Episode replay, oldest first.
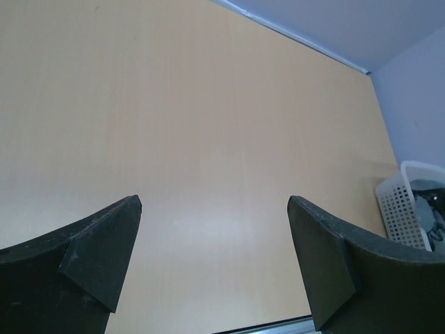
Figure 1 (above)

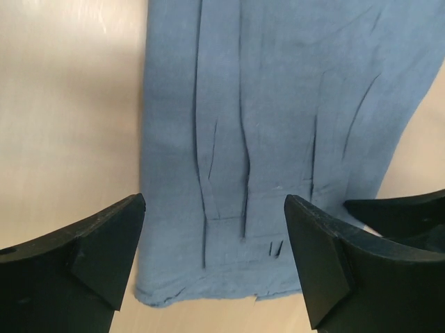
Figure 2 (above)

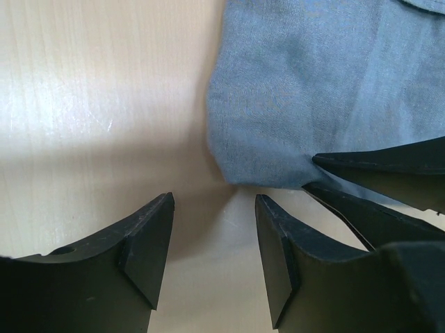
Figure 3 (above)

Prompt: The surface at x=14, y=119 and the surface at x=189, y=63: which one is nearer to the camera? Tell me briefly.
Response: The surface at x=14, y=119 is closer to the camera.

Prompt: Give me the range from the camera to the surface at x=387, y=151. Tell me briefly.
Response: Looks like 4.5 inches.

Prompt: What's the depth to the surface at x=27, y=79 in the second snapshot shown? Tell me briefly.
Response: Somewhere near 6.0 inches.

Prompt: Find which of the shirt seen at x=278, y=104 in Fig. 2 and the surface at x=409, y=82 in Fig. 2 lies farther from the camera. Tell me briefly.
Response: The surface at x=409, y=82 in Fig. 2 lies farther out.

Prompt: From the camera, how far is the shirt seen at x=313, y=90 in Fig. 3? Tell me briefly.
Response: Close to 6.0 inches.

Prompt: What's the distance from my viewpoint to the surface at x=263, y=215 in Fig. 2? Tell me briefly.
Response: 9.5 inches from the camera.

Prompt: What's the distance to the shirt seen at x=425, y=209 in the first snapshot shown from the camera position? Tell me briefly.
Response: Roughly 23.9 inches.

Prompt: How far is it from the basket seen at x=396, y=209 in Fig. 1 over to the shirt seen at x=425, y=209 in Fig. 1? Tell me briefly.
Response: 2.5 inches or so.

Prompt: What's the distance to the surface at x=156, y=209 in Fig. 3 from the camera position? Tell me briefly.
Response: It's roughly 4.7 inches from the lens.

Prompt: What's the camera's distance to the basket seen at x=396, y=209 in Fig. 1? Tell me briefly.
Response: It's 26.0 inches away.

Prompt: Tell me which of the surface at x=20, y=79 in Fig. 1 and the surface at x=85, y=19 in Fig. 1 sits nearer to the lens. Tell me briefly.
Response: The surface at x=20, y=79 in Fig. 1 is closest.

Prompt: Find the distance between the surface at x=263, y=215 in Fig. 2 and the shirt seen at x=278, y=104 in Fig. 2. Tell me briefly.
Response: About 3.9 inches, straight-line.

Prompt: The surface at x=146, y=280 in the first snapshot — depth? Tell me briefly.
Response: 14.9 inches or so.

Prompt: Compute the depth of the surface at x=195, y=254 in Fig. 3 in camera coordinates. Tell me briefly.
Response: The depth is 6.4 inches.

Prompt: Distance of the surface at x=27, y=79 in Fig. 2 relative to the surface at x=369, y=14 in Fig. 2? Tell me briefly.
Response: Close to 9.0 inches.

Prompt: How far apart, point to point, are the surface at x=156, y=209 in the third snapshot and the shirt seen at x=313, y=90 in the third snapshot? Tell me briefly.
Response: They're about 4.2 inches apart.

